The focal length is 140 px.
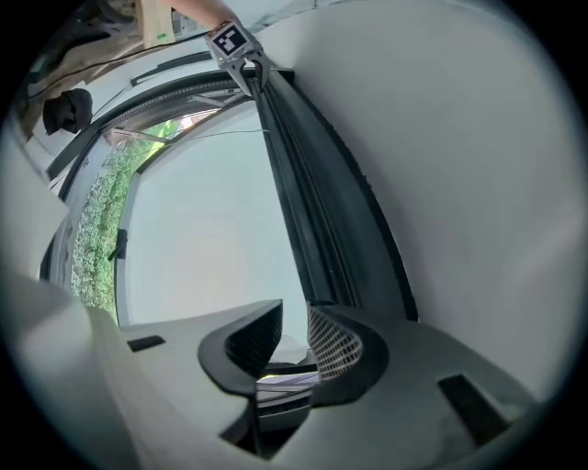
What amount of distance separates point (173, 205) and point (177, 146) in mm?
334

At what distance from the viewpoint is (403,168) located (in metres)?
0.17

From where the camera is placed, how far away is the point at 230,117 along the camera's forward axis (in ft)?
1.43

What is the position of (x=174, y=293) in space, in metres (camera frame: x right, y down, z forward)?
(-0.320, 0.163, 0.283)

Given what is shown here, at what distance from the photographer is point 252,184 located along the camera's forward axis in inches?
13.24

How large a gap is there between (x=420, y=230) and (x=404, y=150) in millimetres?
126

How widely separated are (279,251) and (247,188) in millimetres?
182

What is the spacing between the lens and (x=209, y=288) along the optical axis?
0.28 metres

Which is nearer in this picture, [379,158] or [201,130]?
[379,158]

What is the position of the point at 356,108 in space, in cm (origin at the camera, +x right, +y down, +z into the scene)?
(12.9, -25.7, 21.7)

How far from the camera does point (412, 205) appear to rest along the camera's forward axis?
6.86 inches

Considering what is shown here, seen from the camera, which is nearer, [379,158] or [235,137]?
[379,158]

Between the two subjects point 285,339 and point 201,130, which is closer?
point 285,339

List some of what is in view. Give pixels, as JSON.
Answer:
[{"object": "bar", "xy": [312, 211]}]

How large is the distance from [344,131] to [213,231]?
396mm

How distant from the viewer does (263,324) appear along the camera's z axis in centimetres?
7.7

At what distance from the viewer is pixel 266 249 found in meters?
0.29

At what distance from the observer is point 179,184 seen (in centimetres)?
38.3
